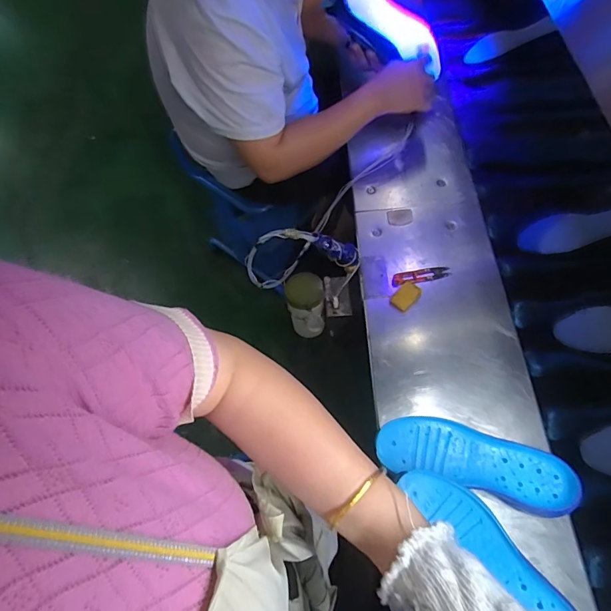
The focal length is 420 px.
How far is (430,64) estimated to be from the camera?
2.698ft

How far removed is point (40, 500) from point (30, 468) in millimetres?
14

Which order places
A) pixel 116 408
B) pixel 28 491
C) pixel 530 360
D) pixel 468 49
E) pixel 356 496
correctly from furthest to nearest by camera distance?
1. pixel 468 49
2. pixel 530 360
3. pixel 356 496
4. pixel 116 408
5. pixel 28 491

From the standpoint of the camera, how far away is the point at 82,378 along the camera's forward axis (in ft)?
0.638

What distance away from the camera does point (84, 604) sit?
0.554 feet

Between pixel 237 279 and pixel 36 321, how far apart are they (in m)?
1.462

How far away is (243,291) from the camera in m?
1.618

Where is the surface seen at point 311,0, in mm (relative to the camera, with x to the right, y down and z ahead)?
(12, -656, 904)

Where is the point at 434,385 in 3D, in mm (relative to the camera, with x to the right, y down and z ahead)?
(199, 124, 648)

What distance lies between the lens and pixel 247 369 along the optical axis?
337 mm

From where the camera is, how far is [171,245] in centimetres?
176.9

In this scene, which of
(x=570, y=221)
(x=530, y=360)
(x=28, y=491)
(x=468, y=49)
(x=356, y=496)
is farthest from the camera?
(x=468, y=49)

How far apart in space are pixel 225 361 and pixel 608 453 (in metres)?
0.605

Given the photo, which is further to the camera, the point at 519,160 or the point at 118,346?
the point at 519,160

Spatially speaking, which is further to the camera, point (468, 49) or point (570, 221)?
point (468, 49)

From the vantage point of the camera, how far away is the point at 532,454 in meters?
0.573

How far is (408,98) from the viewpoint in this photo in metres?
0.789

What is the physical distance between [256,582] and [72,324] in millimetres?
168

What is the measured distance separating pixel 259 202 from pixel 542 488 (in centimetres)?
88.9

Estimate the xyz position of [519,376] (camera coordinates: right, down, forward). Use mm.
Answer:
(332, 110, 652)

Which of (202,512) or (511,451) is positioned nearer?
(202,512)

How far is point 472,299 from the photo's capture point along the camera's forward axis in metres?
0.725

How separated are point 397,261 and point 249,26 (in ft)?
1.474
